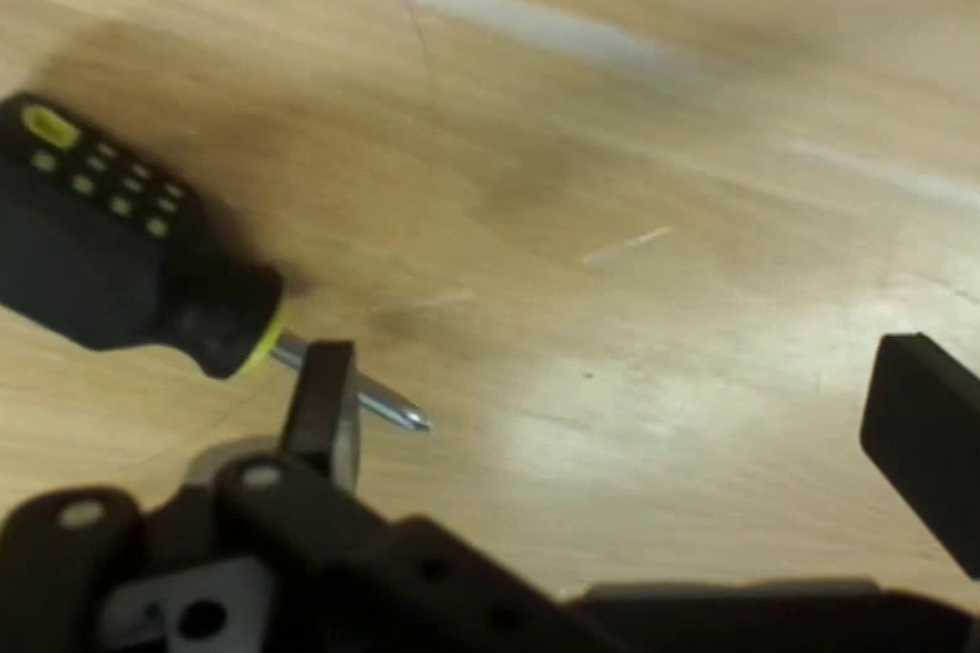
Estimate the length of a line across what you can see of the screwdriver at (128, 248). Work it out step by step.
Physical size: about 3.3 cm
Opposite edges: (79, 343), (168, 173)
Size in pixels = sqrt((168 - 79)^2 + (343 - 173)^2) = 192 px
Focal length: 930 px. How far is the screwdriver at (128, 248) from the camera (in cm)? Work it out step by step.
Distance = focal length * physical size / size in pixels = 930 * 3.3 / 192 = 16.0 cm
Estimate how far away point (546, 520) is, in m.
0.237
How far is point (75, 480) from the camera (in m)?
0.216
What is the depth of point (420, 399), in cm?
21.1
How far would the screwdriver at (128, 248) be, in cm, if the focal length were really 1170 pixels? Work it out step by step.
Distance = focal length * physical size / size in pixels = 1170 * 3.3 / 192 = 20.1 cm
